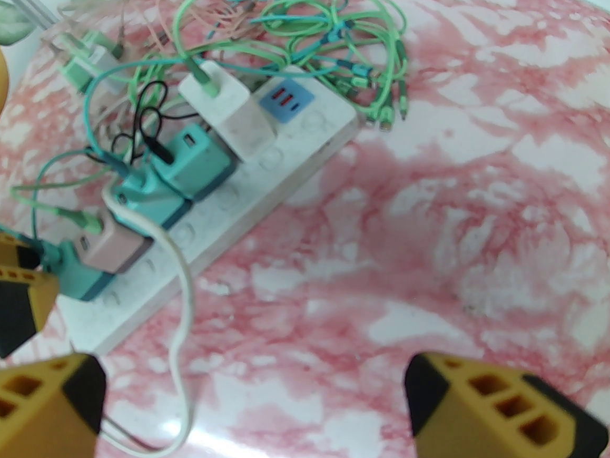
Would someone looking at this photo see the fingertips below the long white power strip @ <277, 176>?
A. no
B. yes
B
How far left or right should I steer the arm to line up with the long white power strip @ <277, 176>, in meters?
0.013 m right
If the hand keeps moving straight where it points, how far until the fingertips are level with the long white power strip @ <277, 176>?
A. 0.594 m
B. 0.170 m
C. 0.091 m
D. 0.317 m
B
